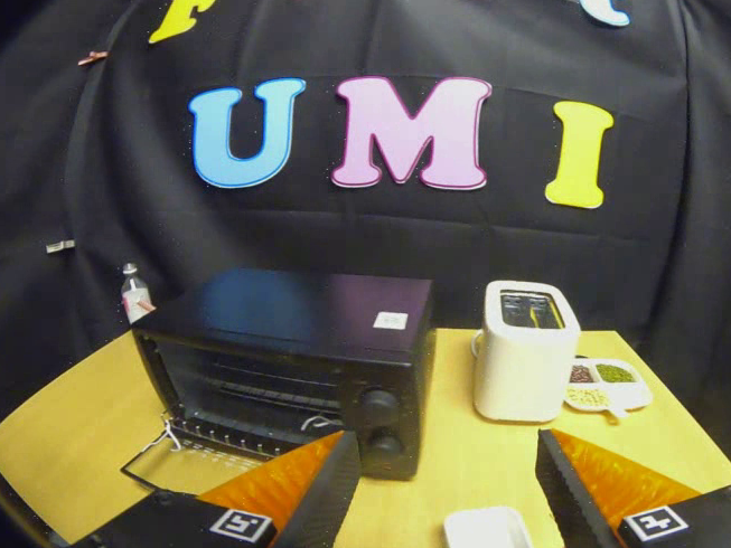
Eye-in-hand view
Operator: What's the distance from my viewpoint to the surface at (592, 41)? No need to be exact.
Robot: 639 mm
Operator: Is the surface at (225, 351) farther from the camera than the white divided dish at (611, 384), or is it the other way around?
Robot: The white divided dish at (611, 384)
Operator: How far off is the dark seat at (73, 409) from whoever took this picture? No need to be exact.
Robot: I can't find the dark seat in this picture.
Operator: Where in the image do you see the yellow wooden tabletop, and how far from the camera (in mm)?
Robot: (413, 531), 263 mm
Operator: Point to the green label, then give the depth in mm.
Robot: This image doesn't seem to have a green label in it.
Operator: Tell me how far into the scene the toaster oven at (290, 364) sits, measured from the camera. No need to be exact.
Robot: 312 mm
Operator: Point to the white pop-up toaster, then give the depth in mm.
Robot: (525, 352), 398 mm
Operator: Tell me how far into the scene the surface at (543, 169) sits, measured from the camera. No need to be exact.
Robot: 773 mm
